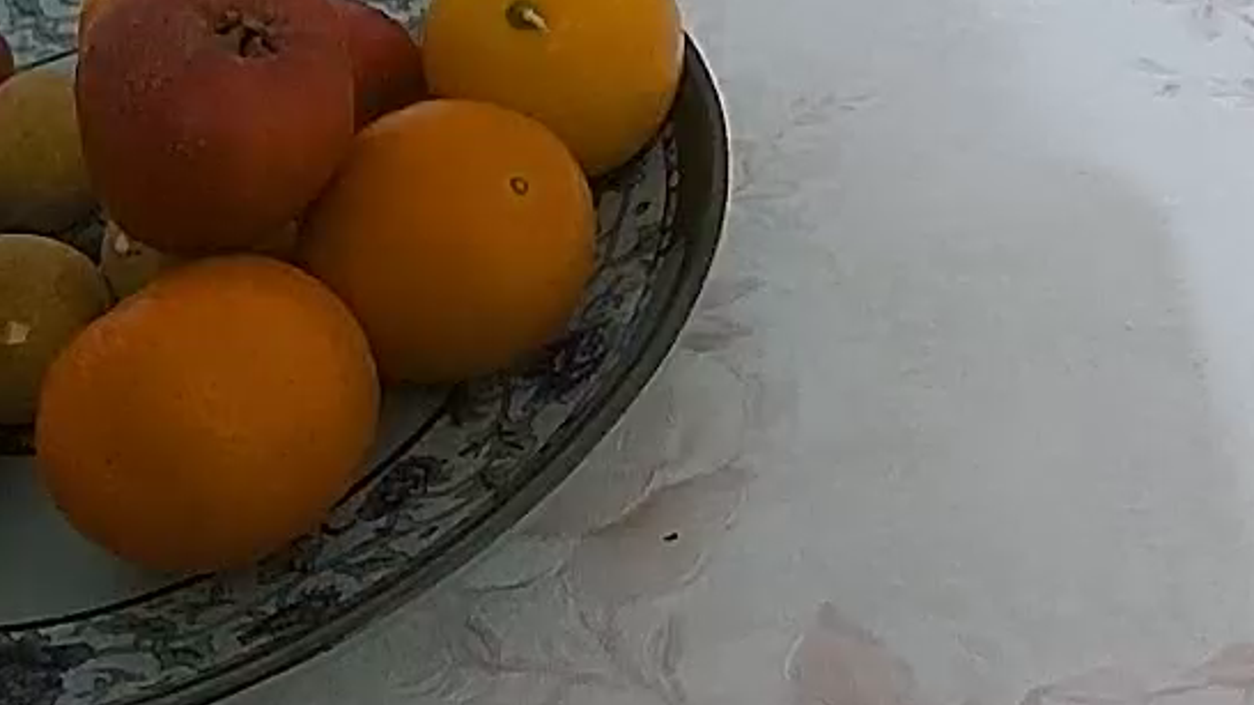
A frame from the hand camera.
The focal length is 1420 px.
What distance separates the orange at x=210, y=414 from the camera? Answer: 13.3cm
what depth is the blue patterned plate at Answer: 14.7cm
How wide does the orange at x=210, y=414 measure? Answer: 3.5cm
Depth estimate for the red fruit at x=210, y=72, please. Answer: 13.5cm
